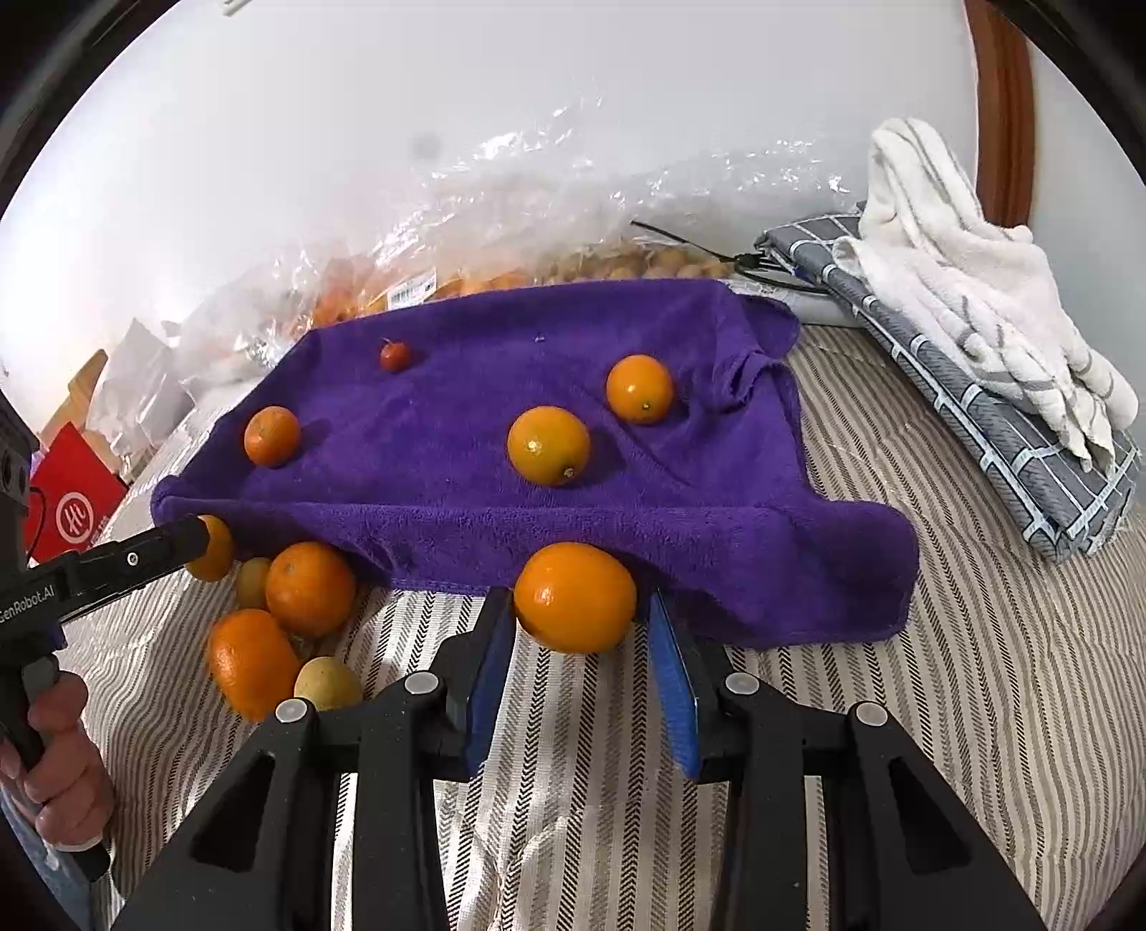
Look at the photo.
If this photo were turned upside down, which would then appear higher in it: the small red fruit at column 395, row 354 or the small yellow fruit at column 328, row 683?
The small yellow fruit

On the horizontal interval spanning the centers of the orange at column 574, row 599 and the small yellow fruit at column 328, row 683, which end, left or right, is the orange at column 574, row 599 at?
Right

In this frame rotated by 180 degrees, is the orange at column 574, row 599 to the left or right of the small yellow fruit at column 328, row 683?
Left

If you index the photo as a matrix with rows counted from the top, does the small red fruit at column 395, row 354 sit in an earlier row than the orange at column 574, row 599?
Yes

